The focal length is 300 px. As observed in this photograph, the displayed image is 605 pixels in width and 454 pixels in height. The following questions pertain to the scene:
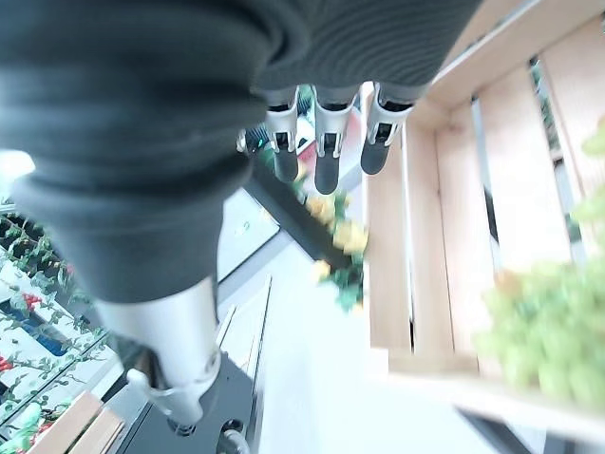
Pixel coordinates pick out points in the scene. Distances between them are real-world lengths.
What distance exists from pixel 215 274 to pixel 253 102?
0.288 feet

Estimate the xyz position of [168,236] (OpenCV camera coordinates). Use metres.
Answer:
(-0.049, 0.004, 0.109)

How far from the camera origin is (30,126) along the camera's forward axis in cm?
8.0

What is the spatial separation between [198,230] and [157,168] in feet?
0.100

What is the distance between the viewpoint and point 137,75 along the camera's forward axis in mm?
79

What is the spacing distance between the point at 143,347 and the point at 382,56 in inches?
6.15

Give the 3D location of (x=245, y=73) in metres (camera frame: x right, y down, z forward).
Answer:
(-0.013, -0.035, 0.070)

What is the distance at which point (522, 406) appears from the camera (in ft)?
0.531

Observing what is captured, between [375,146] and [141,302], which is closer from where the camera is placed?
[141,302]

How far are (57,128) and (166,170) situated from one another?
1.15 inches

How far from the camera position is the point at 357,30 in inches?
3.10

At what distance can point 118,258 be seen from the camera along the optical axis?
0.107m

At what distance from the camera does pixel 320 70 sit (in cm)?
9.1

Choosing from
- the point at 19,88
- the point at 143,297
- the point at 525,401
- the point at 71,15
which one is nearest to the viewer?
the point at 71,15

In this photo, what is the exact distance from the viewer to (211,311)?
151mm

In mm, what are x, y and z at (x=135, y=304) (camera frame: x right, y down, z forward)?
(-70, 32, 122)

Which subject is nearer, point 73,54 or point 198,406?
point 73,54

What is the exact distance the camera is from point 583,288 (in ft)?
0.662

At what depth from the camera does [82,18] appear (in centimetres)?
5.3

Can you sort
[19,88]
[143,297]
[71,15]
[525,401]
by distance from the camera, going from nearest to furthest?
[71,15] < [19,88] < [143,297] < [525,401]

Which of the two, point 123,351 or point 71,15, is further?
point 123,351
